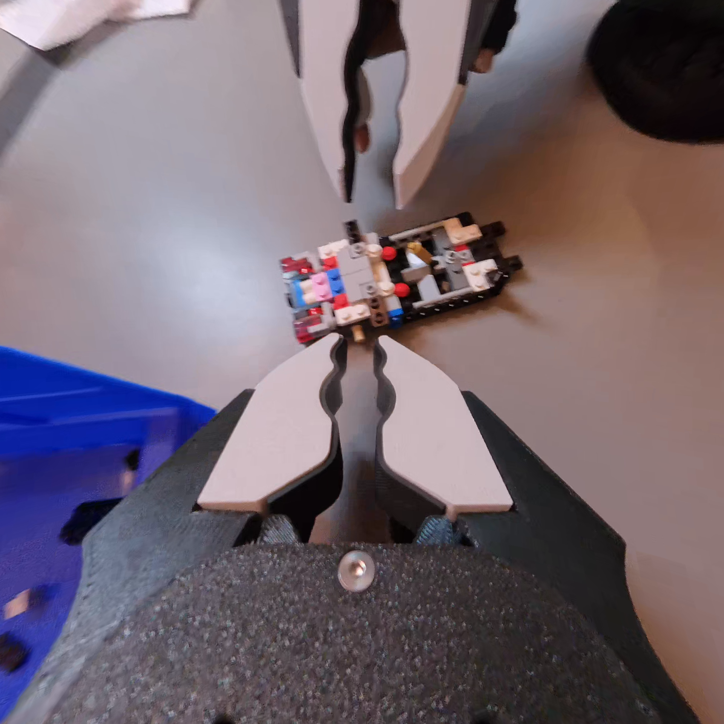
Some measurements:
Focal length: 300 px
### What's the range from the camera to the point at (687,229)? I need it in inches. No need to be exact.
7

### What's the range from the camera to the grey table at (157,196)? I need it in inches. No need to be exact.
9

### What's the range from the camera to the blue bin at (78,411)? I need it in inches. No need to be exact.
4

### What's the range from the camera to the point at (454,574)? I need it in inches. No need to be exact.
2

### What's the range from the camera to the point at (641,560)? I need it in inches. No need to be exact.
5

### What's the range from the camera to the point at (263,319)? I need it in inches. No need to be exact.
7

